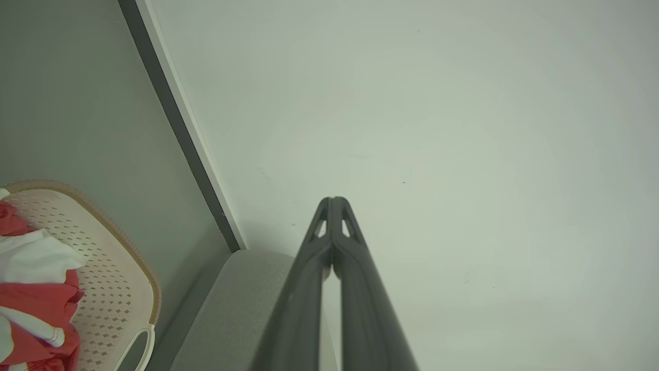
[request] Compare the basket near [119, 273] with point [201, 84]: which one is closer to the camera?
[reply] The basket near [119, 273]
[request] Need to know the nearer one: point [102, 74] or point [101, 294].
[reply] Point [101, 294]
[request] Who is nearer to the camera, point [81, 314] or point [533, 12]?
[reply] Point [81, 314]
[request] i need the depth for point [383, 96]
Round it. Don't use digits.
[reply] Twenty-two inches
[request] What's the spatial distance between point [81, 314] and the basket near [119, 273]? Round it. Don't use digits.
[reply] Five inches
